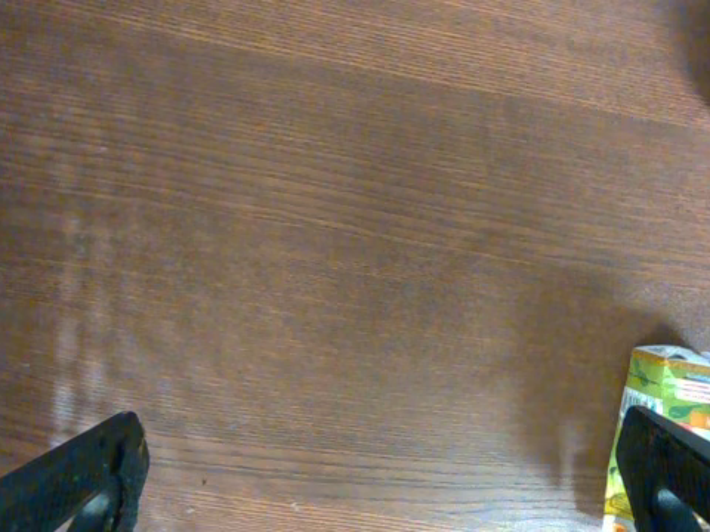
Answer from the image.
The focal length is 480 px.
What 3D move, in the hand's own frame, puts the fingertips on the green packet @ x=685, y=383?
Right 17.1 cm, down 10.7 cm, forward 14.4 cm
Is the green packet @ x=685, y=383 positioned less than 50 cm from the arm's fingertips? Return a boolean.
True
